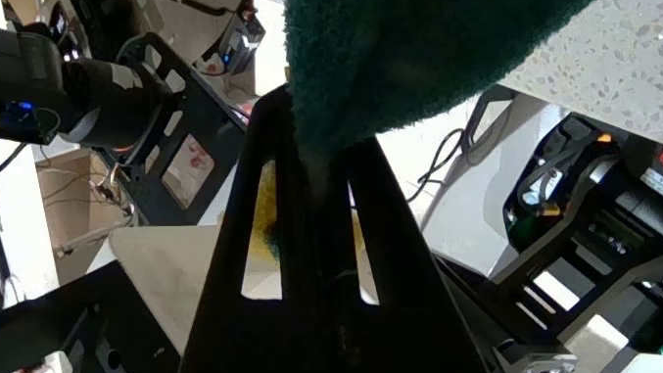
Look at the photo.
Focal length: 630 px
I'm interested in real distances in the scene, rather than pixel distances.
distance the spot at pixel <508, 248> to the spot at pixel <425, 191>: 0.18m.
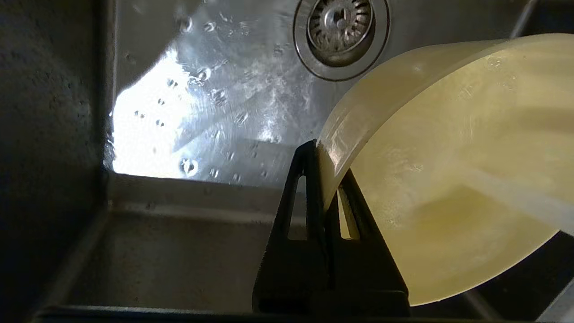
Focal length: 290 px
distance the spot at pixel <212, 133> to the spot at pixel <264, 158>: 0.07m.
